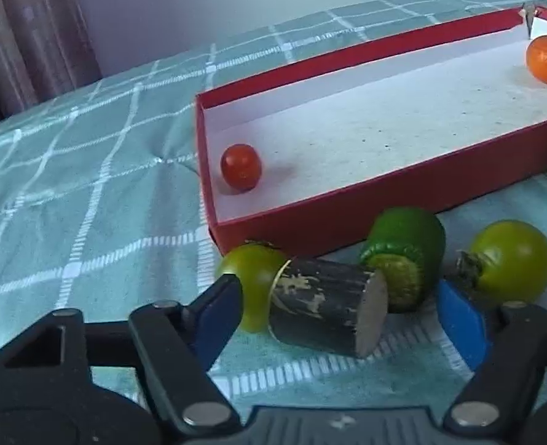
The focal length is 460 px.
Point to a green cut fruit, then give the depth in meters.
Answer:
(407, 249), 0.161 meters

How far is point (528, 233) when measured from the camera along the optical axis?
0.147 meters

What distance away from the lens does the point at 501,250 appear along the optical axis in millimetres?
146

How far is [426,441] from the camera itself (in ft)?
0.186

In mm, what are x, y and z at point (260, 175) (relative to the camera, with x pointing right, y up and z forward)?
(-8, 27, 271)

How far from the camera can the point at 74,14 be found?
1168 millimetres

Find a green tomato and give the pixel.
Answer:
(251, 274)

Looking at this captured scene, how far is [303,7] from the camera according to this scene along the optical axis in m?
1.108

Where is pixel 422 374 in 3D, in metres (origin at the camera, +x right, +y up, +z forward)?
(0.049, -0.053, 0.146)

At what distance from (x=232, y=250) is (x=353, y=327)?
0.062 m

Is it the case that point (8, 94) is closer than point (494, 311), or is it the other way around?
point (494, 311)

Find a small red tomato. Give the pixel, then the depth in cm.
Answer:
(240, 166), 26.3 cm

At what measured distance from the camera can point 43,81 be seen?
3.606ft

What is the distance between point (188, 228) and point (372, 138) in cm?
12.6

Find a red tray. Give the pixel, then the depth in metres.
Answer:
[478, 175], 0.202 metres

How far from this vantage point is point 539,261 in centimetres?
14.3

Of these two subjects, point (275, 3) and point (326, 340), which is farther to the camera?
point (275, 3)

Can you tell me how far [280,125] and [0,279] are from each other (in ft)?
0.755

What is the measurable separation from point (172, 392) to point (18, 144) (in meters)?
0.530

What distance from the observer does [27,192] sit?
14.41 inches

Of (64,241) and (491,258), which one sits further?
(64,241)
